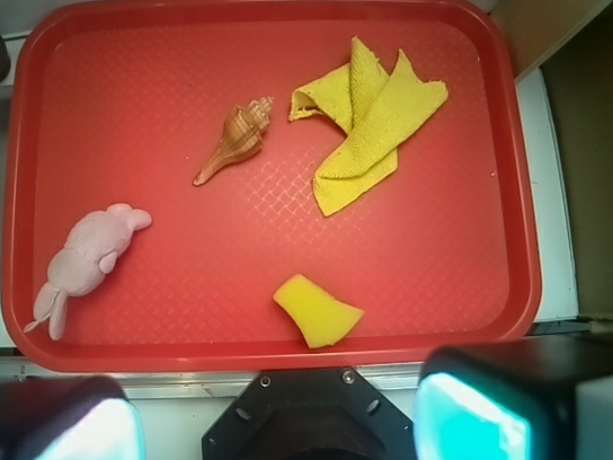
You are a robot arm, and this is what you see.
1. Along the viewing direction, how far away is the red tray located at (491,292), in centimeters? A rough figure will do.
32 cm.
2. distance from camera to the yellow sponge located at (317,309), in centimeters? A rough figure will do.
27 cm.
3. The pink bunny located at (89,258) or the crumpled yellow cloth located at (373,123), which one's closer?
The pink bunny.
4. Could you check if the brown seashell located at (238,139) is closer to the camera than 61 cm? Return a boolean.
True
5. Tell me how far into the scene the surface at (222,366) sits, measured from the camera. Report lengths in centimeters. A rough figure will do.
26 cm.
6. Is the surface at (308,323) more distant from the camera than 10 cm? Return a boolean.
True
